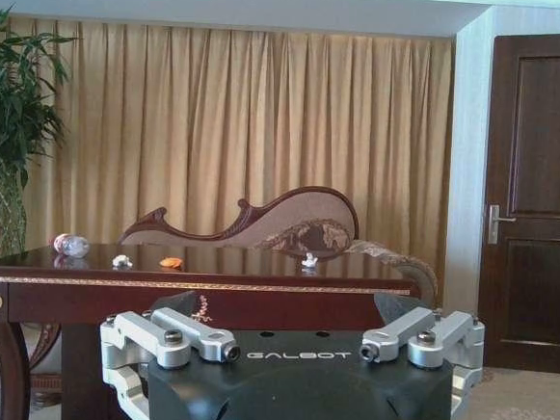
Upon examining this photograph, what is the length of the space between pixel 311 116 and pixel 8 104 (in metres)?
2.13

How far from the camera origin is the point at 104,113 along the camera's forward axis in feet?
9.79

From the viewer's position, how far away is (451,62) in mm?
3191

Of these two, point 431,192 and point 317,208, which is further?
point 431,192

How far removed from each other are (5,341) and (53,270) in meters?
0.25

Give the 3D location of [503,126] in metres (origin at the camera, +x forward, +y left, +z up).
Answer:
(2.265, -1.323, 0.495)

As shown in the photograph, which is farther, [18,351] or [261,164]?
[261,164]

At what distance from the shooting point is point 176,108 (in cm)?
302.1

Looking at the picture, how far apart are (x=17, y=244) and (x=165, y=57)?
1770 mm

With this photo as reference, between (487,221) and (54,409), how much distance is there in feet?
8.24

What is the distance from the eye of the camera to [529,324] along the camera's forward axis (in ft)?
7.52

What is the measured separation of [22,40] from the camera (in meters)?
2.33

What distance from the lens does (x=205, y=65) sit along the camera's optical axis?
304.7cm

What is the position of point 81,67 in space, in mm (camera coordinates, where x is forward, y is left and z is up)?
(2952, 1591, 1141)

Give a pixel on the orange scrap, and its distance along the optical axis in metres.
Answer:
(171,261), 1.052 metres

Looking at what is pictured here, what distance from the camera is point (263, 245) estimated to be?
2.36 metres

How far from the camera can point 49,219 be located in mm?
2950

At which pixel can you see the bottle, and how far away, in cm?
[70,245], 109.9 cm

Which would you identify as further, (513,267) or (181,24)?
(181,24)
